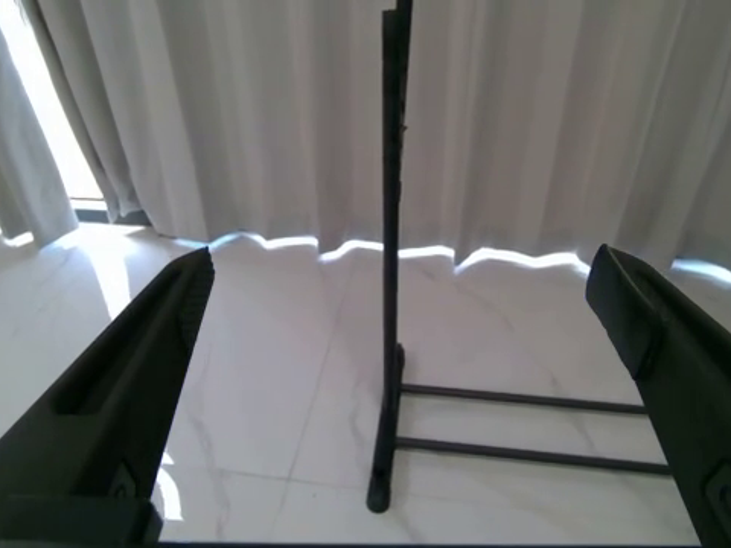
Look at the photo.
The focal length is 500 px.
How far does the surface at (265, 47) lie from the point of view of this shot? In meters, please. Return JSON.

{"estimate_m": 1.34}

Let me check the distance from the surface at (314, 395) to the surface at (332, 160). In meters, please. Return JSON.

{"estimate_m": 0.72}

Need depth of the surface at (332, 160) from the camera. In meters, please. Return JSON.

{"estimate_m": 1.49}

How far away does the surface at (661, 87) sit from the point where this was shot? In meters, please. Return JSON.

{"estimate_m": 1.24}

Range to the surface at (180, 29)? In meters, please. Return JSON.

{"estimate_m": 1.33}

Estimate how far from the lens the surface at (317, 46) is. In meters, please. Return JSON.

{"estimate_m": 1.32}

